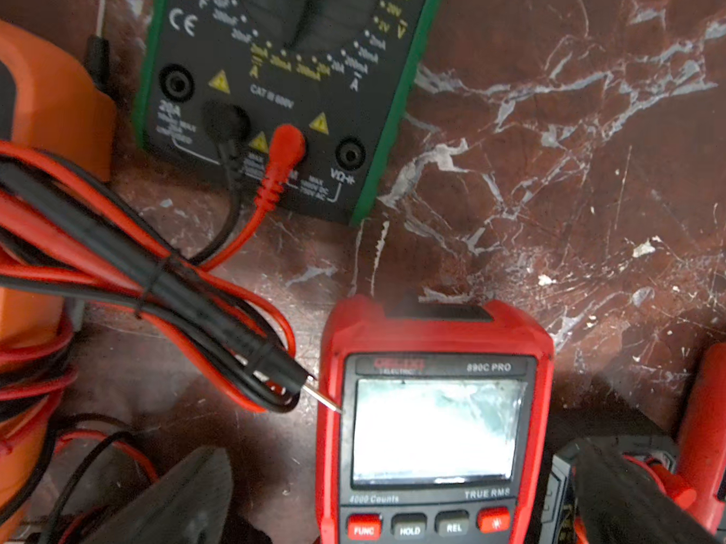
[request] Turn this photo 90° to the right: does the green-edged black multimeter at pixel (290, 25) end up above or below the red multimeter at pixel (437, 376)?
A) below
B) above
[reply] B
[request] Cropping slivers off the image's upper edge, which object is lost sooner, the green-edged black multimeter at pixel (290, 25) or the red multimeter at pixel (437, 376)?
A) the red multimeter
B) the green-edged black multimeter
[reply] B
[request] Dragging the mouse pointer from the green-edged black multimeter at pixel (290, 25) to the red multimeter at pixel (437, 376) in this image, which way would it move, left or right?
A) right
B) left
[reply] A
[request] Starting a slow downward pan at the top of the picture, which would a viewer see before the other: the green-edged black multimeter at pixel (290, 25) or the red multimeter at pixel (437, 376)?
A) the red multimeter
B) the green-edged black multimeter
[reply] B
